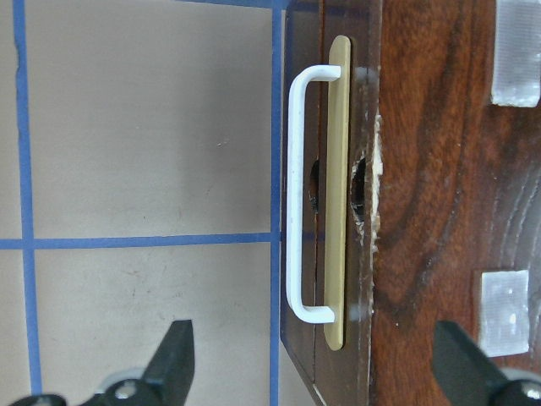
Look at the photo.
- how far between the spot at pixel x=149, y=15 and the spot at pixel x=22, y=324
1) 32.0 centimeters 2) 131.2 centimeters 3) 51.2 centimeters 4) 82.0 centimeters
- 1
- please estimate depth for the spot at pixel x=31, y=282
1) 164.6 centimeters 2) 78.4 centimeters 3) 37.4 centimeters
- 3
- the spot at pixel x=280, y=206 further than 20 centimeters from cam
1) No 2) Yes
- 2
- Which sits further from the lens, the spot at pixel x=149, y=15 or the spot at pixel x=340, y=379?
1) the spot at pixel x=149, y=15 2) the spot at pixel x=340, y=379
- 1
- How much distance separates the camera from the spot at pixel x=369, y=133?
1) 21.5 centimeters 2) 5.8 centimeters 3) 11.2 centimeters 4) 3.0 centimeters
- 1
- Work out how far the spot at pixel x=31, y=282 is from the spot at pixel x=149, y=237.
1) 21.6 centimeters 2) 40.2 centimeters 3) 11.6 centimeters 4) 74.8 centimeters
- 3
- what's the real distance the spot at pixel x=340, y=379 to the spot at pixel x=369, y=133
1) 7.6 centimeters 2) 16.2 centimeters
- 2
- What's the camera's distance to the spot at pixel x=149, y=237?
1) 39.1 centimeters 2) 16.8 centimeters 3) 11.0 centimeters 4) 25.6 centimeters
- 1
